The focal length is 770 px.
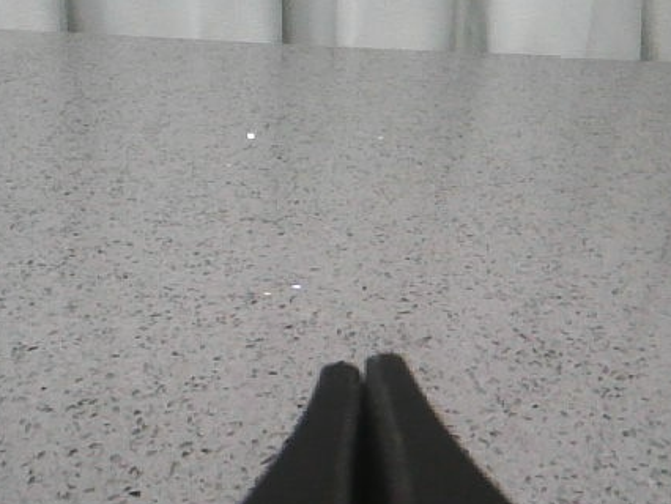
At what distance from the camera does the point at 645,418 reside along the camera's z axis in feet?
0.77

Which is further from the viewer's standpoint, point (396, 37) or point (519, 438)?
point (396, 37)

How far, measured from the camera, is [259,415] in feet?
0.75

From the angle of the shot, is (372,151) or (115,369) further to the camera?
(372,151)

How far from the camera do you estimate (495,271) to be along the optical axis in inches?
12.10

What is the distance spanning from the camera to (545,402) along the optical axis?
0.24 metres

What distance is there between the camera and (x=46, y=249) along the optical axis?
303 mm

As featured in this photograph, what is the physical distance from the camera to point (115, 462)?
0.689 feet

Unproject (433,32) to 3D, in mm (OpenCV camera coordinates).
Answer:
(78, -174, 601)

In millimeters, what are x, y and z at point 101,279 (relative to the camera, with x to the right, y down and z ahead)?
(-85, 10, 287)

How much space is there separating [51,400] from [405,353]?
10.9 centimetres

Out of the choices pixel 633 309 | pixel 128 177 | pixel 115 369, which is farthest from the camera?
pixel 128 177

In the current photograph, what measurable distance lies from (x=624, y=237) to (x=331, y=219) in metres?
0.13

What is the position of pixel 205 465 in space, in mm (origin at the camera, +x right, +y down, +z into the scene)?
(-34, 56, 211)

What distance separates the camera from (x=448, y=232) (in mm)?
335

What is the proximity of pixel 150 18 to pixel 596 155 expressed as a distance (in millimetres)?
377

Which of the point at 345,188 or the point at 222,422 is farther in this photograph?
the point at 345,188

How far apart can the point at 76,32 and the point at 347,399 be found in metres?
0.57

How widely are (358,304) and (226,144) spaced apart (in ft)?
0.54

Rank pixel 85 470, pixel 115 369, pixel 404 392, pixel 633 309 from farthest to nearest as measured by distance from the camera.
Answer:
pixel 633 309
pixel 115 369
pixel 85 470
pixel 404 392

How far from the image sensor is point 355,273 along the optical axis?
0.985 feet

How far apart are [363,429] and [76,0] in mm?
606

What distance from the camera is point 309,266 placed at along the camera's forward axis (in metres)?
0.30
